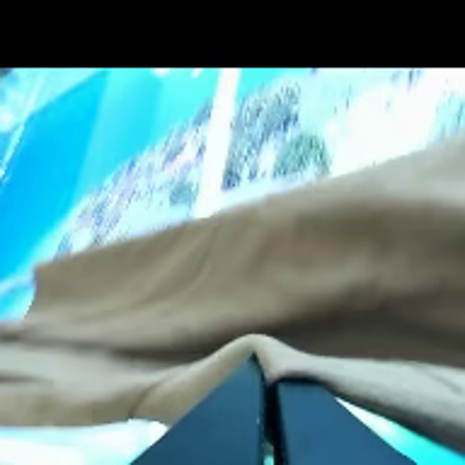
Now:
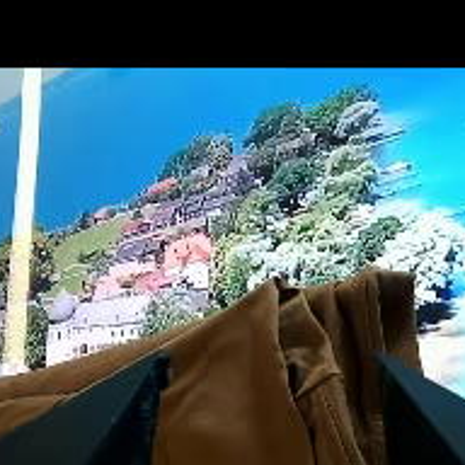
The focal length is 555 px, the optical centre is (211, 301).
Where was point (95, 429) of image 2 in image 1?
on the gripper
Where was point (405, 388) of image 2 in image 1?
on the gripper
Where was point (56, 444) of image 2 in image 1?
on the gripper
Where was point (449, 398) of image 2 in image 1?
on the gripper
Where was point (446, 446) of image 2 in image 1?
on the gripper
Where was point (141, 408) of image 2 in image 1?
on the gripper
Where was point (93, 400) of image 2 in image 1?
on the gripper
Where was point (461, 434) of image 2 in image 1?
on the gripper
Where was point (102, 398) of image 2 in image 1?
on the gripper
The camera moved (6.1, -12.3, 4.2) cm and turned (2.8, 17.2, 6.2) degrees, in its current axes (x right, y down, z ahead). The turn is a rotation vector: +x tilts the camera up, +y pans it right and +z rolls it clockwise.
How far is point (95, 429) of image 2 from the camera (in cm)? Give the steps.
Match in image 1: it moves with the camera, so can't triangulate
Estimated depth ≈ 11.7 cm
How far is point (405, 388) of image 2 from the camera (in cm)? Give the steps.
Match in image 1: it moves with the camera, so can't triangulate
Estimated depth ≈ 13.7 cm
